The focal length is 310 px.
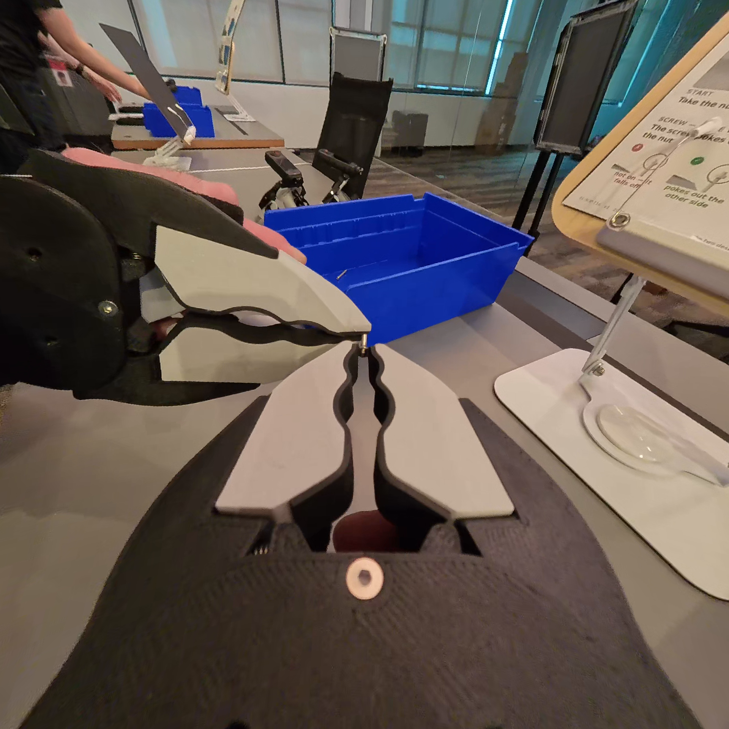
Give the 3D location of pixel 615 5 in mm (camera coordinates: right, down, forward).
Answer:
(630, -900, 767)

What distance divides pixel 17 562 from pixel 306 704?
0.918 ft

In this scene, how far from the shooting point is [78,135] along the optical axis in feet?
5.63

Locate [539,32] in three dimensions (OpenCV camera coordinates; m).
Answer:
(2.679, -5.082, 4.687)

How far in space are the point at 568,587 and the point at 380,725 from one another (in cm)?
3.7

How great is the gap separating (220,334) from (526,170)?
596.6 centimetres

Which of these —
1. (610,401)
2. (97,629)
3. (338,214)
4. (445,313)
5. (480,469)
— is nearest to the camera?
(97,629)

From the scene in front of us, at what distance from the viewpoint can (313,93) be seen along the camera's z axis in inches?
165.47

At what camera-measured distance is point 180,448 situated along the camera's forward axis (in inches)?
10.28

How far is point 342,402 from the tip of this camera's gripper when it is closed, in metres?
0.05

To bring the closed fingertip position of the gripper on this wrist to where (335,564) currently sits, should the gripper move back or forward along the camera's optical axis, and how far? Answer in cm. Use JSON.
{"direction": "back", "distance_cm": 9.3}

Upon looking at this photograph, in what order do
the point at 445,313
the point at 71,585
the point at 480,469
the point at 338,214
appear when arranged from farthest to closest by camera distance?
1. the point at 338,214
2. the point at 445,313
3. the point at 71,585
4. the point at 480,469

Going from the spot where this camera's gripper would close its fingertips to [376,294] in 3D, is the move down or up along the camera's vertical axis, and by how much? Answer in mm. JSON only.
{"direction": "up", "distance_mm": 60}

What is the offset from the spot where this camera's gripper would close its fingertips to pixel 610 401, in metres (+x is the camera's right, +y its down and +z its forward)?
(0.261, 0.047, 0.180)

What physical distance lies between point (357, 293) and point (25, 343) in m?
0.22

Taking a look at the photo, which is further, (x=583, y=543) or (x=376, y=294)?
(x=376, y=294)

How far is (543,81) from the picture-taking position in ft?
16.03

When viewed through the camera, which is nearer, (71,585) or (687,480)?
(71,585)

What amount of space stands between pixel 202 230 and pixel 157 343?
0.06 metres

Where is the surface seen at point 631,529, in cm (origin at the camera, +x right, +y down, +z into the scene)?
(20.8, 12.8, 23.8)

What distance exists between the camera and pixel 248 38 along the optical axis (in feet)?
11.97

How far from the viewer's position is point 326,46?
4.01 m

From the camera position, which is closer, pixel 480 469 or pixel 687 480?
pixel 480 469

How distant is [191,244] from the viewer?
0.11 meters

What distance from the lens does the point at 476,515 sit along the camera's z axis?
0.210ft

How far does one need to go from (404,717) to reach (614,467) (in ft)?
1.06

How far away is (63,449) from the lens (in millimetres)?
253
